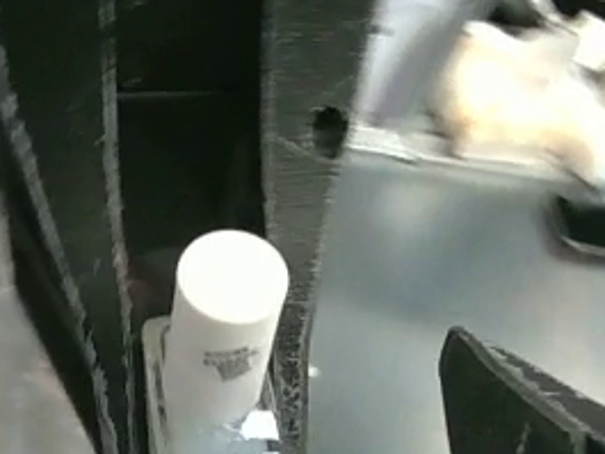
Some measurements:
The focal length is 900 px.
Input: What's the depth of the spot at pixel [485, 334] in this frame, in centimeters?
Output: 78.9 cm
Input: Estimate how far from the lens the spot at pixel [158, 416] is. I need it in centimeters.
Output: 14.2 cm
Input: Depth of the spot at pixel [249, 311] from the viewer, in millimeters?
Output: 120 mm
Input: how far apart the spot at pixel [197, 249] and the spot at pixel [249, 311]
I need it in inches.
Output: 0.5 in
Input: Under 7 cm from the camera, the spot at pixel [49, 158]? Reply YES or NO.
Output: NO
